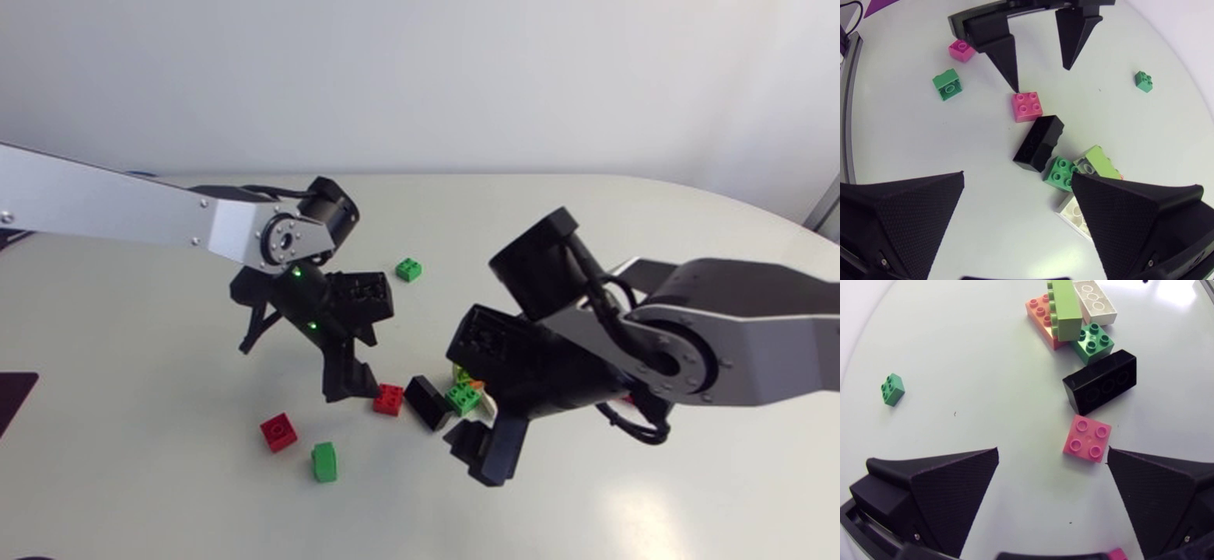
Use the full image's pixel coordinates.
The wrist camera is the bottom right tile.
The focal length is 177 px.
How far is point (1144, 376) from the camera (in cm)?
16.3
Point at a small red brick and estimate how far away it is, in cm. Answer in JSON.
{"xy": [1087, 438], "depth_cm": 13.4}
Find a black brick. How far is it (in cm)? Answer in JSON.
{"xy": [1100, 381], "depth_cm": 13.3}
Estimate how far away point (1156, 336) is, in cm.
17.5
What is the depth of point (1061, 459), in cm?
14.9
